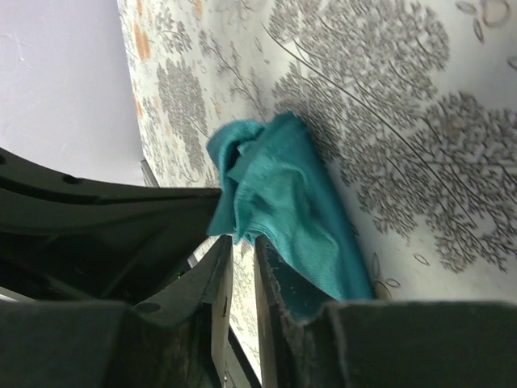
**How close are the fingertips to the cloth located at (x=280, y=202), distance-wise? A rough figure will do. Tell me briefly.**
Around 23 millimetres to the cloth located at (x=280, y=202).

